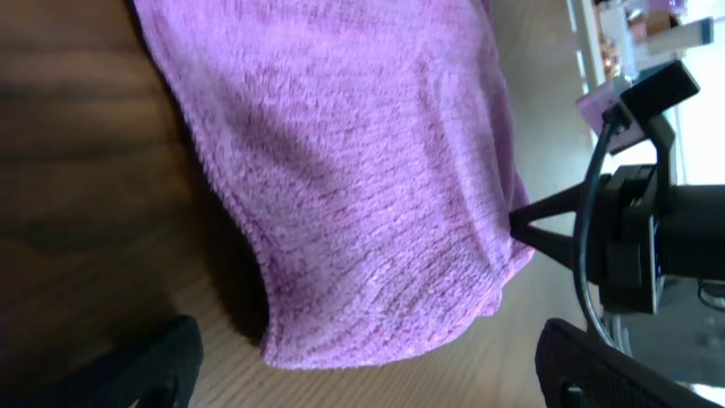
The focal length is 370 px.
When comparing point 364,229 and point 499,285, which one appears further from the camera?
point 499,285

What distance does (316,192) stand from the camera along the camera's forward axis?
0.452ft

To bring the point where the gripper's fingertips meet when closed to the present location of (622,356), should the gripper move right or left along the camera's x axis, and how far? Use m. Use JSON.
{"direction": "right", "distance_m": 0.052}

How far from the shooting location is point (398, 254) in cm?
16.7

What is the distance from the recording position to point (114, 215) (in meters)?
0.091

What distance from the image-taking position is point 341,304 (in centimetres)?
12.9

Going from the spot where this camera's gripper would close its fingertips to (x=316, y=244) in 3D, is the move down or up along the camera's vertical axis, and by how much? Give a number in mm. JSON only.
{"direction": "up", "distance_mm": 20}

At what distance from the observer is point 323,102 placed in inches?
5.75

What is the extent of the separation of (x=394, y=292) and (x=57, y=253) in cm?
11.4

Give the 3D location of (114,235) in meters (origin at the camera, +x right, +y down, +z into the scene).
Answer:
(-0.062, 0.008, 0.090)

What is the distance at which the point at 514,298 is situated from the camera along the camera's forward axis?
0.304 meters

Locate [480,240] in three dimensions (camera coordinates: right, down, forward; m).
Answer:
(0.073, 0.023, 0.233)

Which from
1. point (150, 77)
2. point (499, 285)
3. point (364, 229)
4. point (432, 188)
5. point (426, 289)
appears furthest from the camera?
point (499, 285)

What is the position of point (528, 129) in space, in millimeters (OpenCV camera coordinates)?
(171, -78, 385)

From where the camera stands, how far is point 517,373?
0.291 metres

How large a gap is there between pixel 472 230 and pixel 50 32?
0.208 metres

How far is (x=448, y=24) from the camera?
244 millimetres

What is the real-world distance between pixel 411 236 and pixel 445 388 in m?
0.093

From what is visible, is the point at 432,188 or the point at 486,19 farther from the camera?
the point at 486,19

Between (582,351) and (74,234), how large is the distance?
0.115 m

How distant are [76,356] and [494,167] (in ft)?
0.879

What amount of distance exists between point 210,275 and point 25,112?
0.057 meters

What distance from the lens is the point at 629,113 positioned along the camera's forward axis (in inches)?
8.11

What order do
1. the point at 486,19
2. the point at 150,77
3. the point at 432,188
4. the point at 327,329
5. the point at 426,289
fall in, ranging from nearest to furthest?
the point at 150,77, the point at 327,329, the point at 426,289, the point at 432,188, the point at 486,19

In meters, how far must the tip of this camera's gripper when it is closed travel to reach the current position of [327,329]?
0.029

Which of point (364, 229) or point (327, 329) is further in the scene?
point (364, 229)

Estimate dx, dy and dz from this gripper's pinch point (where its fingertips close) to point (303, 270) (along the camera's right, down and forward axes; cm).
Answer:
(-2.0, -1.2, 2.7)
